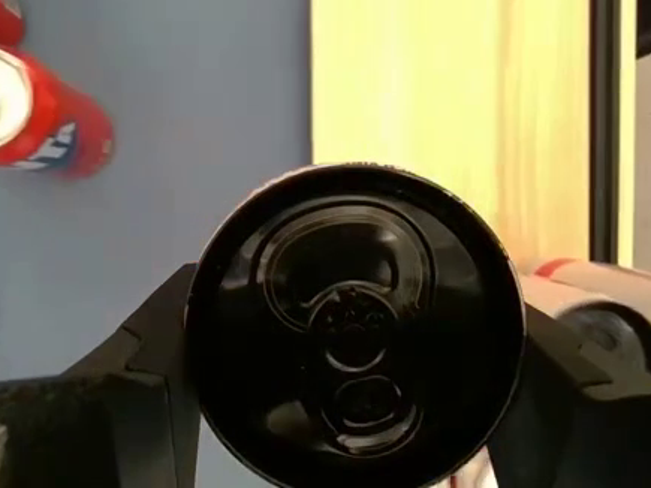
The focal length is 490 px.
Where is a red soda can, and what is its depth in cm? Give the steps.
Location: (11, 116)
Endpoints: (4, 166), (31, 59)
Size in pixels = sqrt((31 - 4)^2 + (166 - 59)^2) = 110 px
Actual size: about 5.9 cm
Depth = focal length * actual size / size in pixels = 490 * 5.9 / 110 = 26.3 cm
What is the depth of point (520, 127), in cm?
34.2
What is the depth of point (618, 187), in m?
0.374
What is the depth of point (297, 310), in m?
0.086
